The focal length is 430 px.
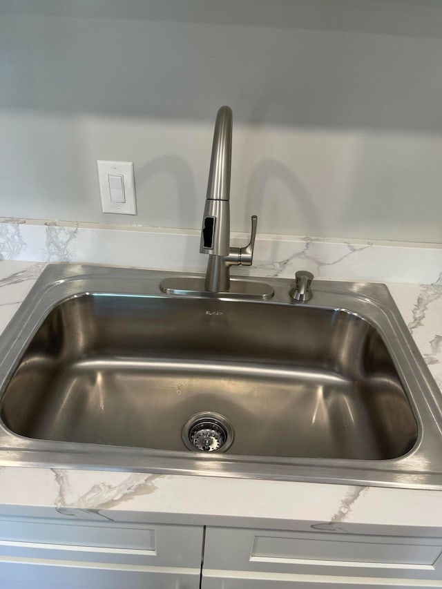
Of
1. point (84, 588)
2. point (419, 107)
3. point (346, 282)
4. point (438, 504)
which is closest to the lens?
point (438, 504)

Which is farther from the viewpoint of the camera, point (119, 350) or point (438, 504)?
point (119, 350)

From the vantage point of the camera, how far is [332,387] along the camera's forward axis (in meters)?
0.94

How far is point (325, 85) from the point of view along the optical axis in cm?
82

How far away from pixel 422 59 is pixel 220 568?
36.4 inches

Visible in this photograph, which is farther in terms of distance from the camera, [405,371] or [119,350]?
[119,350]

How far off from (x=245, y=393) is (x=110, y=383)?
29 cm

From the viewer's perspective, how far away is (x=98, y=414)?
86 cm

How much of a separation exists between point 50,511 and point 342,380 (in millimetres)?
635

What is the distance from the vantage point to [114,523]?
57 cm

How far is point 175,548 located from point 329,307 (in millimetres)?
539

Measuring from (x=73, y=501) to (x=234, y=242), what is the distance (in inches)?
24.0

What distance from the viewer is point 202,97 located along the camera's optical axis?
837 mm

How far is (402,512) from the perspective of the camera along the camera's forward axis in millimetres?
547

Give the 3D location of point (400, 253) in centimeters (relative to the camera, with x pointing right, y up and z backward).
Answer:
(40, 9, -97)

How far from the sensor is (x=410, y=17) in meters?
0.76

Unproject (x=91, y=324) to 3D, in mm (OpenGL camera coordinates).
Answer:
(-286, -66, -956)

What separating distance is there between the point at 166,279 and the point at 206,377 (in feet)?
0.77

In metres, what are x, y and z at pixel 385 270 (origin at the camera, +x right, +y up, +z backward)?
(0.38, 0.06, -0.98)

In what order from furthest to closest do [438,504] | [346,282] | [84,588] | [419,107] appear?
[346,282] > [419,107] > [84,588] > [438,504]

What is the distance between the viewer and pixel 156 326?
3.17 ft

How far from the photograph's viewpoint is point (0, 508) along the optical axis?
0.54 m

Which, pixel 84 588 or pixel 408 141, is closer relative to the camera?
pixel 84 588
